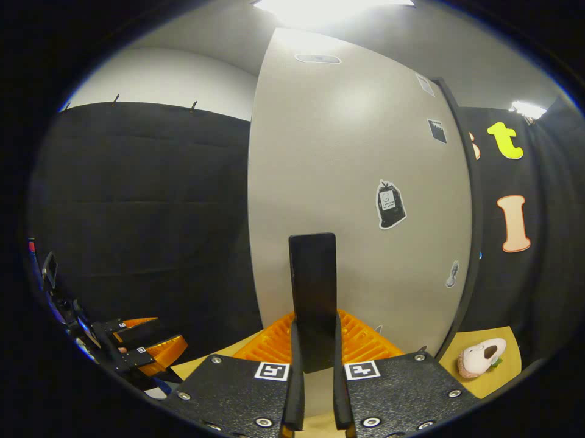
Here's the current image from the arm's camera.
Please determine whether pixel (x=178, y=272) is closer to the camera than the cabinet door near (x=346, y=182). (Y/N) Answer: N
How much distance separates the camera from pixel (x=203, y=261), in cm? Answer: 77.9 cm.
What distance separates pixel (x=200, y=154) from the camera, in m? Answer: 0.767 m or so.
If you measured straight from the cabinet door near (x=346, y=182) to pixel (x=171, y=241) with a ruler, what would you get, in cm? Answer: About 75.4 cm.
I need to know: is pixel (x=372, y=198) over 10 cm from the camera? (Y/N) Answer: Y
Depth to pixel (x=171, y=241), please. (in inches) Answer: It's 26.4 in away.
